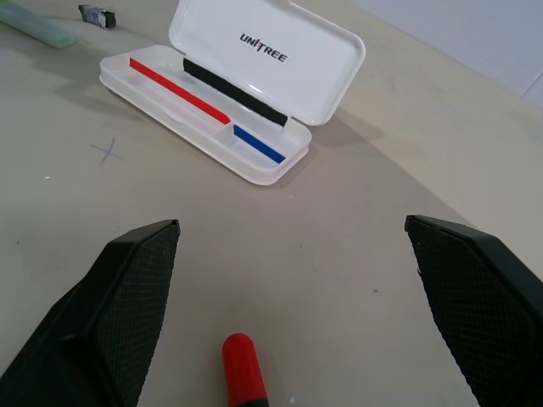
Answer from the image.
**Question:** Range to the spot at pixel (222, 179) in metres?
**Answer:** Around 0.272 meters.

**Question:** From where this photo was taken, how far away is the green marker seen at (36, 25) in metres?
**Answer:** Around 0.310 meters.

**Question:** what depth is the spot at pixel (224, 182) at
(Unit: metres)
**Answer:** Around 0.270 meters.

